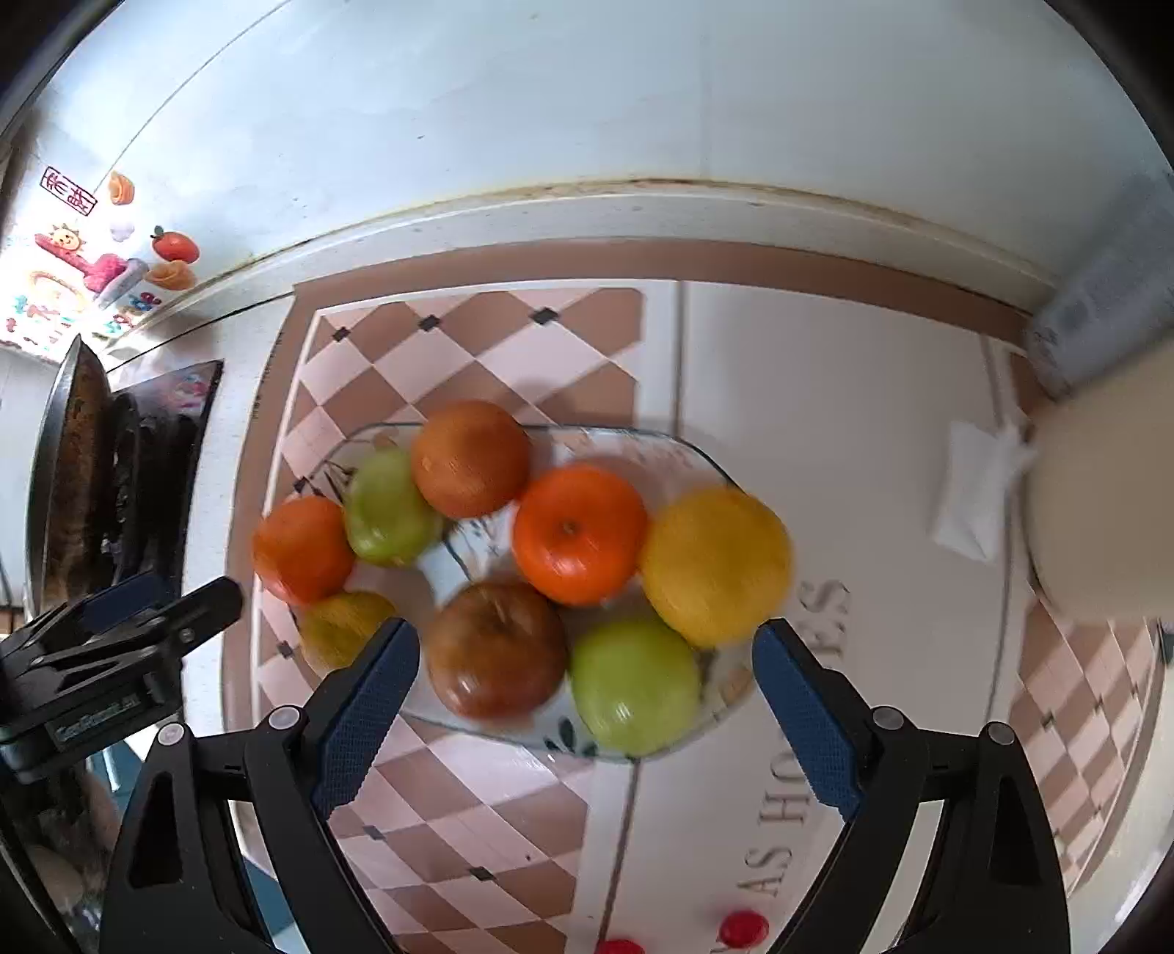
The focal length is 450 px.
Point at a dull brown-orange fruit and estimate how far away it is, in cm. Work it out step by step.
Position in the image: (469, 458)
Endpoints: (419, 490), (521, 426)
Span in pixels = √((521 - 419)² + (490 - 426)²) = 120 px
True span ≈ 5.3 cm
Depth = focal length · true span / span in pixels = 450 · 5.3 / 120 = 19.9 cm
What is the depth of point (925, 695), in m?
0.185
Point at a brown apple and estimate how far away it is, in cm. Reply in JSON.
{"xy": [495, 649], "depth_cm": 17.2}
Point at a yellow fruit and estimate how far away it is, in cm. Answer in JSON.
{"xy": [715, 565], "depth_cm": 15.2}
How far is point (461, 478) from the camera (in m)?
0.183
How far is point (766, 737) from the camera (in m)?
0.201
